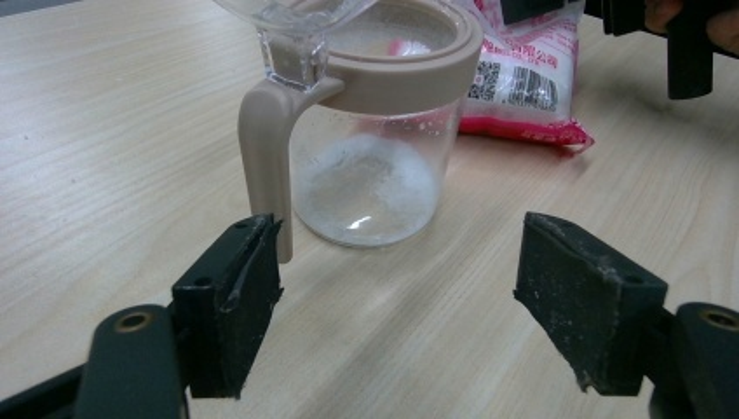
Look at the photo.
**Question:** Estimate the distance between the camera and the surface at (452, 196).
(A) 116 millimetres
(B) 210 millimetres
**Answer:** B

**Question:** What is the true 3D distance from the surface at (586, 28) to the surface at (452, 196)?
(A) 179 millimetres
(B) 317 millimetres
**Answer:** B

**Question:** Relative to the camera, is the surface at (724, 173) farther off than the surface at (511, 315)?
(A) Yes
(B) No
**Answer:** A

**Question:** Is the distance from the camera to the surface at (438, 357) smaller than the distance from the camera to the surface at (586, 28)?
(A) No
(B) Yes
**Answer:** B

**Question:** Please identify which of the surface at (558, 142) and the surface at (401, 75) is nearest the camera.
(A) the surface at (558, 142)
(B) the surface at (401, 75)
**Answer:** B

